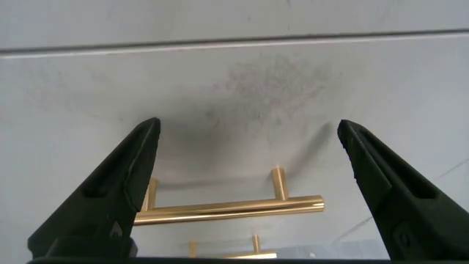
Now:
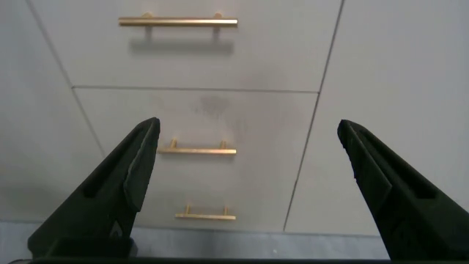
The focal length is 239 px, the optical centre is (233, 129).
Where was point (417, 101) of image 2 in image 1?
out of view
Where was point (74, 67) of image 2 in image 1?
out of view
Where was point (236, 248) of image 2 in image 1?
out of view
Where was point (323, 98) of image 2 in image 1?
out of view
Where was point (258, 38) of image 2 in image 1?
out of view
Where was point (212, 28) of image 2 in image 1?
out of view
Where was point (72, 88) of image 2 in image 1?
out of view
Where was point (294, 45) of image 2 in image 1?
out of view
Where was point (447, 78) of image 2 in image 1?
out of view
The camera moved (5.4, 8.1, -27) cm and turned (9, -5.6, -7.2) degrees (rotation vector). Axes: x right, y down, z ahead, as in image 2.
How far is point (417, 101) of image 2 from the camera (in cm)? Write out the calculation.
Match in image 1: out of view, so can't triangulate
Estimated depth ≈ 41.2 cm
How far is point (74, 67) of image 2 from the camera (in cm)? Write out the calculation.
Match in image 1: out of view, so can't triangulate
Estimated depth ≈ 36.9 cm
